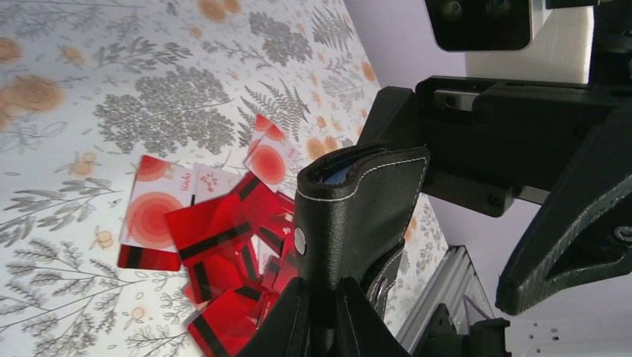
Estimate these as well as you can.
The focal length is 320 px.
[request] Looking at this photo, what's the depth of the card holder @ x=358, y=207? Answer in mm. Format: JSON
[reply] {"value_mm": 81}
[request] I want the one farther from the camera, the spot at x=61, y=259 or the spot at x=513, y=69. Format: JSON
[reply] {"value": "spot at x=61, y=259"}
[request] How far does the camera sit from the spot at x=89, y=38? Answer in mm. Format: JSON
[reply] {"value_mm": 300}
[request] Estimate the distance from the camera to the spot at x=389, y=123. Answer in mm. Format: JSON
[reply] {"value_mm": 156}
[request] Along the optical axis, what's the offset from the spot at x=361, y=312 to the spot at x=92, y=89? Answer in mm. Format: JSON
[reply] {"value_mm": 220}
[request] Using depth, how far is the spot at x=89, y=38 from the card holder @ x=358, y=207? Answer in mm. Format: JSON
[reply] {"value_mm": 342}
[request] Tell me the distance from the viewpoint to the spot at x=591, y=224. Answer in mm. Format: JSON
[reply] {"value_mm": 120}
